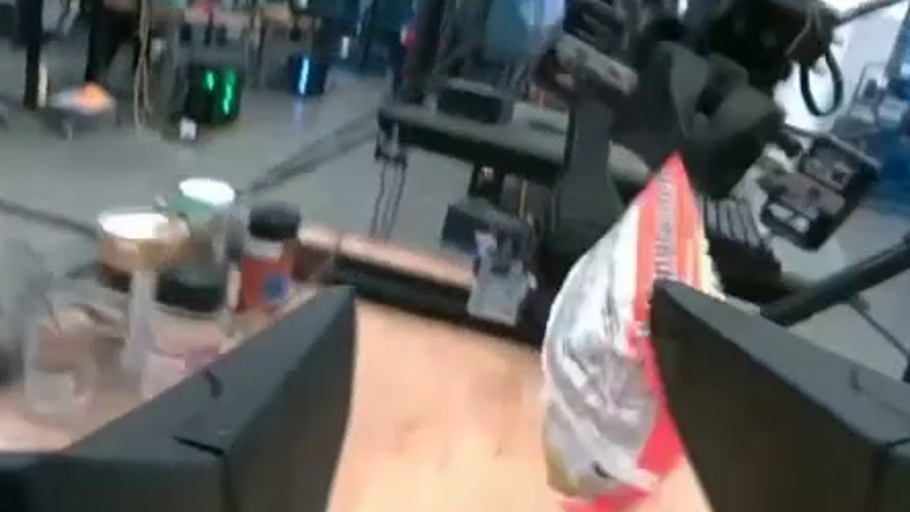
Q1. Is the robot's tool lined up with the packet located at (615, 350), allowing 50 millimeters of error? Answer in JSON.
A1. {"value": true}

